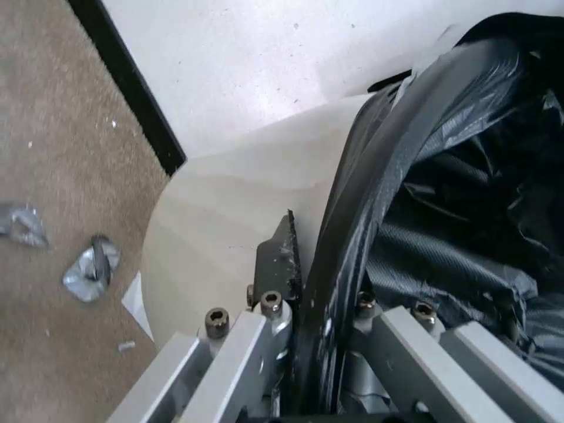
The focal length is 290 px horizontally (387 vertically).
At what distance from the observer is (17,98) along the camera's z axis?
1.235ft

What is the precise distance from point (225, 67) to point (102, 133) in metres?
0.222

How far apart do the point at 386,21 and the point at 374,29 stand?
0.017 meters

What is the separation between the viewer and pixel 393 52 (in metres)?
0.407

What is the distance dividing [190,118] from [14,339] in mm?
339

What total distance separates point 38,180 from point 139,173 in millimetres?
158

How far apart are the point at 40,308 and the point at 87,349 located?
0.234ft

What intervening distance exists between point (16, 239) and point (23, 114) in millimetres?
131

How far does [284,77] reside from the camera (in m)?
0.454

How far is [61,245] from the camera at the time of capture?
15.19 inches

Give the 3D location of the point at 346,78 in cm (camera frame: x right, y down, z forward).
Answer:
(9.9, -15.7, 43.5)

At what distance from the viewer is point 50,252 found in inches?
14.65

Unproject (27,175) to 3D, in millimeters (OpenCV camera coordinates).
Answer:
(-333, -39, 368)

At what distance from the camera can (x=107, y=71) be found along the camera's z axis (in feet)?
1.644

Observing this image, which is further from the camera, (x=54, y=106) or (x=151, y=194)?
(x=151, y=194)

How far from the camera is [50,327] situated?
13.97 inches

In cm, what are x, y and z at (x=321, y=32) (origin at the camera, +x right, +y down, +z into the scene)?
(5.8, -20.1, 41.5)

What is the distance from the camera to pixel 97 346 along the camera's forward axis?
39.8cm

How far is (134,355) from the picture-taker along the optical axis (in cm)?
44.0

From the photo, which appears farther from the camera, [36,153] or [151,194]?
[151,194]

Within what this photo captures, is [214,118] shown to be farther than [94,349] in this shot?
Yes
